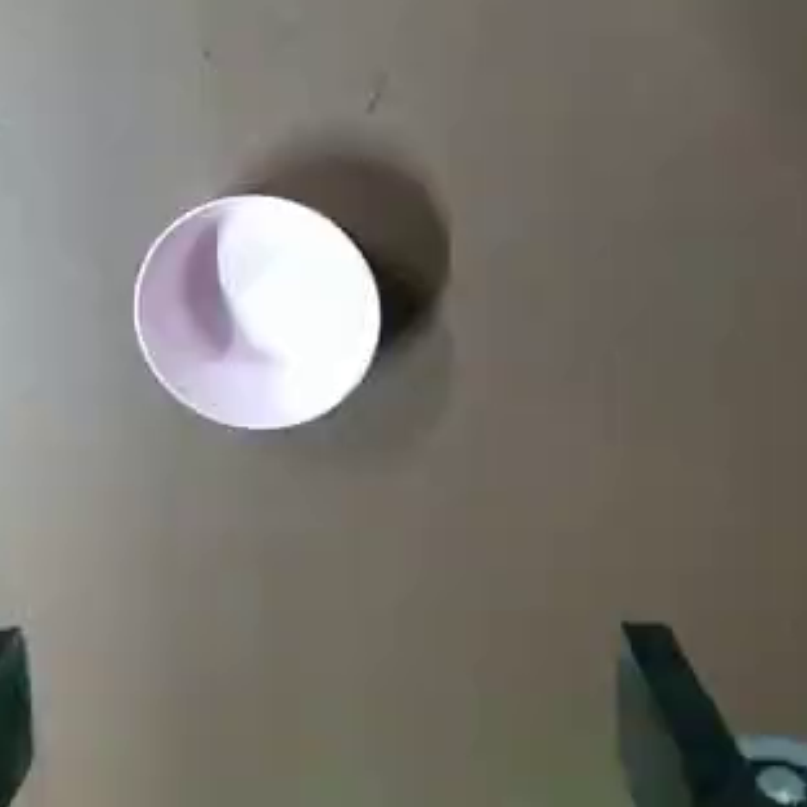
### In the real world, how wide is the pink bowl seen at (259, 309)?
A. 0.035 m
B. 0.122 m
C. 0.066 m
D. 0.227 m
B

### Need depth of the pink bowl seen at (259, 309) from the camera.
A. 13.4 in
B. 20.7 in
B

